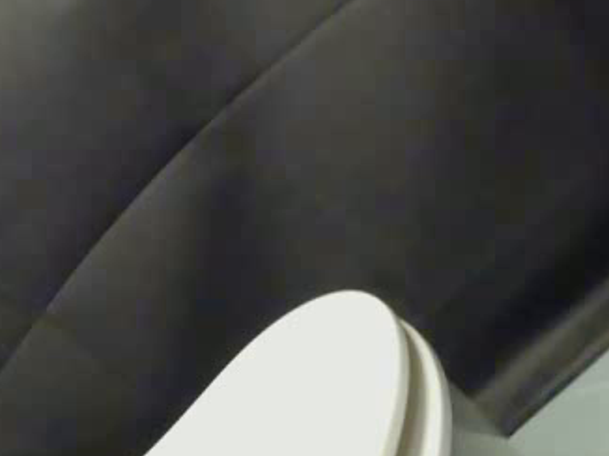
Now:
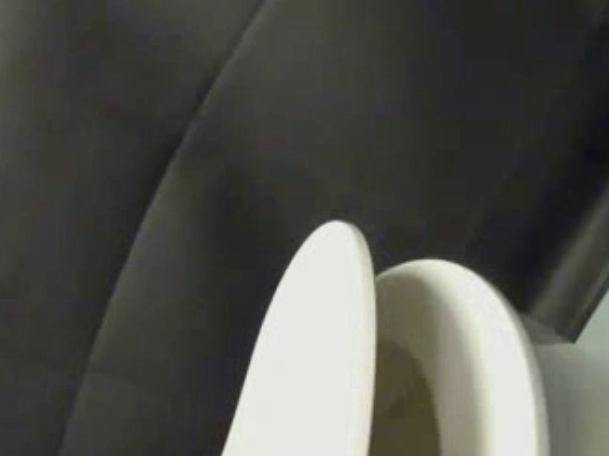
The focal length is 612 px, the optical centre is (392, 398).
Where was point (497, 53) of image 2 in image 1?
[539, 129]
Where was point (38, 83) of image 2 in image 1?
[98, 33]
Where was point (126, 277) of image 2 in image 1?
[104, 244]
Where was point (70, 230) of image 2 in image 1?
[70, 184]
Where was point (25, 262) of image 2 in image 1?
[17, 201]
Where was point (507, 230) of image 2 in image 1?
[484, 304]
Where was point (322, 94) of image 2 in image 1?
[355, 122]
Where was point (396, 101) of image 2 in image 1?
[423, 149]
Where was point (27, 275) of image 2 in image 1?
[14, 214]
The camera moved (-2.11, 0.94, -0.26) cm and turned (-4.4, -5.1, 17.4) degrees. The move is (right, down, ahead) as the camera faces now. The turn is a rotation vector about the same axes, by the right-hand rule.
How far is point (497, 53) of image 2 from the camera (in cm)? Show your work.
Match in image 1: (539, 129)
Lens distortion: too large to triangulate
Estimated depth ≈ 65.2 cm
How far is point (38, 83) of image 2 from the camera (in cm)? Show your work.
Match in image 1: (98, 33)
Lens distortion: too large to triangulate
Estimated depth ≈ 51.6 cm
